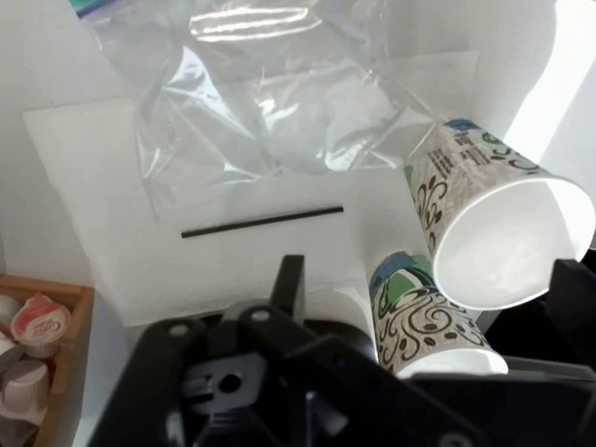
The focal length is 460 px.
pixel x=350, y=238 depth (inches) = 14.2
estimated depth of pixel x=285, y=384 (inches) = 3.9
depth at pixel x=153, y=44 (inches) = 10.6
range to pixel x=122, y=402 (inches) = 3.5
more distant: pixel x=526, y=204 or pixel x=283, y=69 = pixel x=526, y=204
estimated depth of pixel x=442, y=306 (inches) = 12.2
